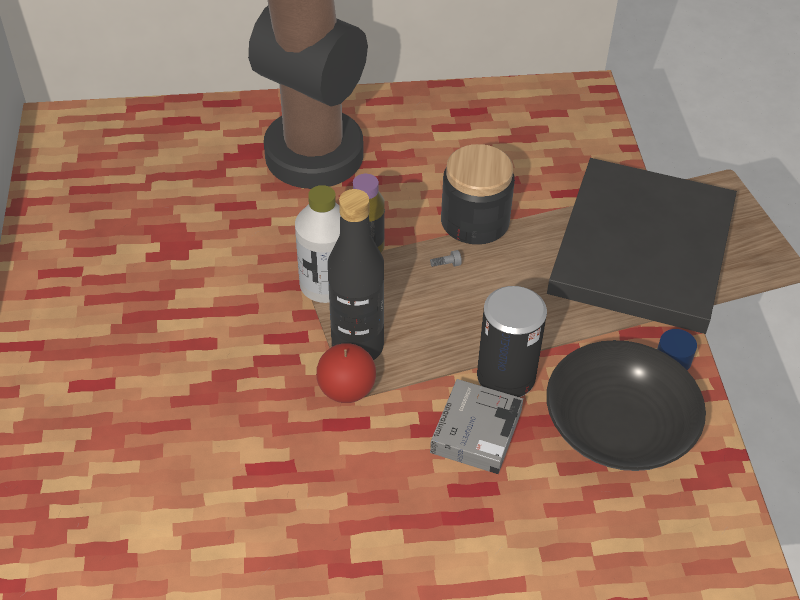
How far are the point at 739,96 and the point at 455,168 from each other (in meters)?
1.513

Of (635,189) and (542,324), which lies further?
(635,189)

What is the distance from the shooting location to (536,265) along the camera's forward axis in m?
1.409

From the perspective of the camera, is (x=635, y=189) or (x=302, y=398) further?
(x=635, y=189)

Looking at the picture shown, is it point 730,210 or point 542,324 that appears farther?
point 730,210

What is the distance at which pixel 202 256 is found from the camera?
1.416 m

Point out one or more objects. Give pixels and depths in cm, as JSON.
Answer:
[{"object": "bottle", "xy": [356, 279], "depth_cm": 119.9}, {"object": "bolt", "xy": [448, 259], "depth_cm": 139.6}]

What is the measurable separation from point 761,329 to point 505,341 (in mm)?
1171

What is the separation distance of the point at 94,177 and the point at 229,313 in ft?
0.997

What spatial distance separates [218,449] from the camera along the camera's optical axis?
4.044 ft

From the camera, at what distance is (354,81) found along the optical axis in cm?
142.5

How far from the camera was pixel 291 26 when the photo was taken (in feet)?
4.354

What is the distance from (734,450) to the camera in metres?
1.240

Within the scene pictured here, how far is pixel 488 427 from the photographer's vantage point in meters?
1.225

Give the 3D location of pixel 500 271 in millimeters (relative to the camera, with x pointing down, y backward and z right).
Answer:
(-35, -1402, 122)

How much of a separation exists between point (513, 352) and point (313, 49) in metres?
0.435

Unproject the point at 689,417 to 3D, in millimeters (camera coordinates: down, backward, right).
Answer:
(126, -1238, 311)

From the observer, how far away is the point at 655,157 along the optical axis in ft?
8.298
